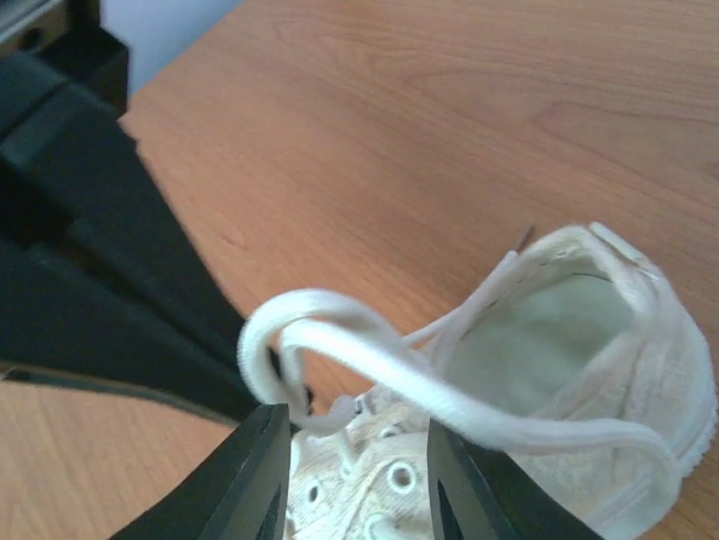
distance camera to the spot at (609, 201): 22.7 centimetres
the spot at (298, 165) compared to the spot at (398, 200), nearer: The spot at (398, 200)
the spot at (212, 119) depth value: 41.6 centimetres
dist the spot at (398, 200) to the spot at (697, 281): 15.1 centimetres
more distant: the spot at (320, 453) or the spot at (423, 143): The spot at (423, 143)
